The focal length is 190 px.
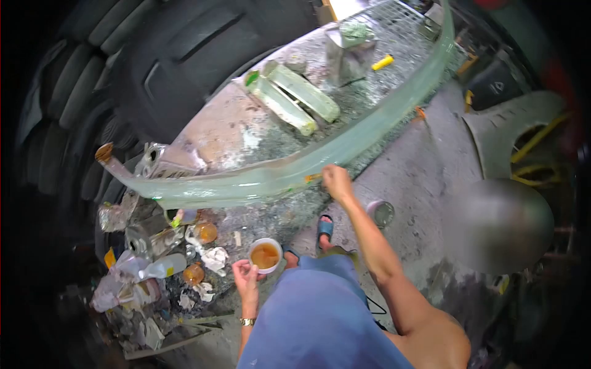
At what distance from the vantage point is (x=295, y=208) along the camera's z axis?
0.655 metres

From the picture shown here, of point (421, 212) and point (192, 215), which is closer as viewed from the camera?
point (192, 215)

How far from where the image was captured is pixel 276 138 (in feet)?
2.285

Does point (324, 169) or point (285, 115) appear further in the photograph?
point (285, 115)

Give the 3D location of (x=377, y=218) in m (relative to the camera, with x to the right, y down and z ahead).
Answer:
(0.497, 0.198, 1.172)

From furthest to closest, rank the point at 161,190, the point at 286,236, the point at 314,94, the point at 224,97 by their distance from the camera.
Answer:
1. the point at 224,97
2. the point at 286,236
3. the point at 314,94
4. the point at 161,190

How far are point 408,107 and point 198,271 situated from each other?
1080 millimetres

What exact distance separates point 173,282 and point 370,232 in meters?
0.895

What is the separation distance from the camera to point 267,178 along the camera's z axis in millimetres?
548

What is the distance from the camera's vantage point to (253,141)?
2.309ft

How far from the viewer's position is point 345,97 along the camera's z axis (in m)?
0.663

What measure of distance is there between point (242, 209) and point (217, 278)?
0.324 metres

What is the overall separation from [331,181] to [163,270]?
69.6cm

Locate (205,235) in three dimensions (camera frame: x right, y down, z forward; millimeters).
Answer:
(-373, 182, 646)

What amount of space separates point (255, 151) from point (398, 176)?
1195mm

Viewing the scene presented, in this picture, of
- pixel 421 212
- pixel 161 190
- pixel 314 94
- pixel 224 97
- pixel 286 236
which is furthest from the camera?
pixel 421 212

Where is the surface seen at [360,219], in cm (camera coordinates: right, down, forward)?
(13.8, 7.3, 42.9)

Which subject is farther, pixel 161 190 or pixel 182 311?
pixel 182 311

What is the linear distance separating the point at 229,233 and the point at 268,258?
0.237m

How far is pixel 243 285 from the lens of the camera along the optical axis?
408 millimetres

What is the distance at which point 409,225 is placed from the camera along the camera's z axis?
136.5cm

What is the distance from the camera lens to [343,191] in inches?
18.48

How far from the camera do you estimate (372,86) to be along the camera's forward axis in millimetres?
659
